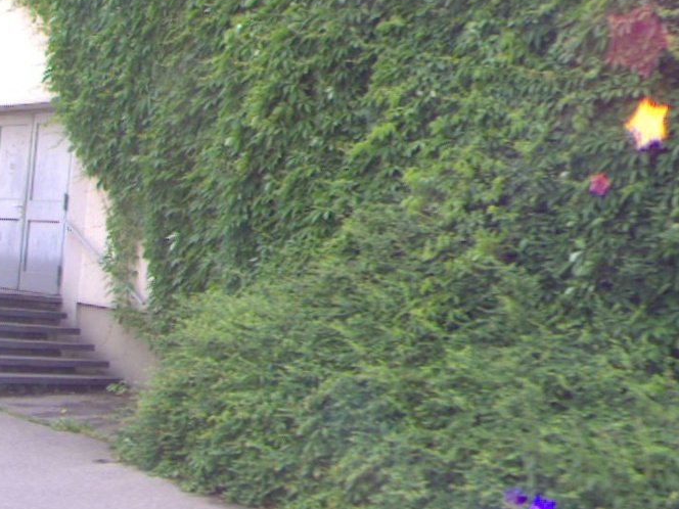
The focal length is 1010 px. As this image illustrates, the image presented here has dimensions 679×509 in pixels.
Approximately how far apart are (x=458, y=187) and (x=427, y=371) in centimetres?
146

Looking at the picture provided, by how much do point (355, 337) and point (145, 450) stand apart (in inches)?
71.3

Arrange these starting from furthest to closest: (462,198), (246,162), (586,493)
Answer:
(246,162) → (462,198) → (586,493)

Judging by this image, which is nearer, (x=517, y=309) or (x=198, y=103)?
(x=517, y=309)

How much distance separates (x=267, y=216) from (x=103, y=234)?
12.2 feet

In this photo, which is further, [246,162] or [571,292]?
[246,162]

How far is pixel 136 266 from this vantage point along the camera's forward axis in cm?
1161

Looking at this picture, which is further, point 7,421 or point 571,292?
point 7,421

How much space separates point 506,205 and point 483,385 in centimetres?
173

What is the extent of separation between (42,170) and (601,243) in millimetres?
9363

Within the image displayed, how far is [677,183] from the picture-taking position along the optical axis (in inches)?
244

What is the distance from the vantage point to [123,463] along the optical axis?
771 cm

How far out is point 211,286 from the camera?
9.78m

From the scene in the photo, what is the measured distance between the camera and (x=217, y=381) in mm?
7147

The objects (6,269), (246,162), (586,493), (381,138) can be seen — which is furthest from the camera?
(6,269)

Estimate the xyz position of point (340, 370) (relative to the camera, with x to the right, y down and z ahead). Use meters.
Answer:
(0.01, 0.74, 6.83)

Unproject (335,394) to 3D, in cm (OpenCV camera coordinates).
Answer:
(-2, 84, 641)

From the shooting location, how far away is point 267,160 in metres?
9.11

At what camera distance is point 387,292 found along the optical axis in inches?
276

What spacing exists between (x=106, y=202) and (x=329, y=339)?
5791mm

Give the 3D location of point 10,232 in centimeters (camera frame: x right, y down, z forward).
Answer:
(-419, -23, 1452)

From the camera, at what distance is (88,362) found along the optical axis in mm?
12202

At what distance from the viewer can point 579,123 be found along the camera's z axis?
667 centimetres
